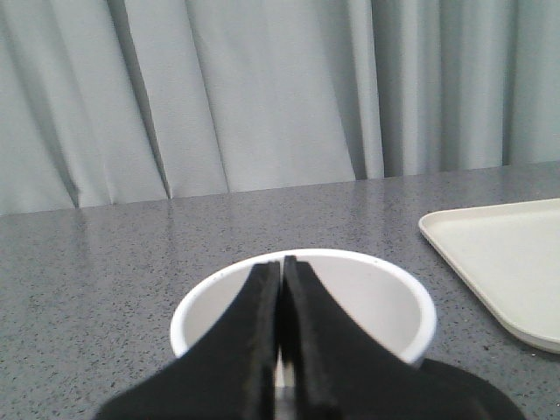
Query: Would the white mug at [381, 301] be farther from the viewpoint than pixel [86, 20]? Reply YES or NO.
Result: NO
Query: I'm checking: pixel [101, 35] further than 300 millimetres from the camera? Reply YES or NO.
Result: YES
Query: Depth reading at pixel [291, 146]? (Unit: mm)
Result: 628
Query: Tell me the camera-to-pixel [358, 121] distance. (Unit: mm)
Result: 636
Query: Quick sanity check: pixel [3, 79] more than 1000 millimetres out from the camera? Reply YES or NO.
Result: NO
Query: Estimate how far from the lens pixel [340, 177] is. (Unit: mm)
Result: 645
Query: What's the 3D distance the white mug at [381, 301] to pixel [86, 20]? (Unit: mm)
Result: 553
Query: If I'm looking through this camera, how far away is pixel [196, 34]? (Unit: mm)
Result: 601
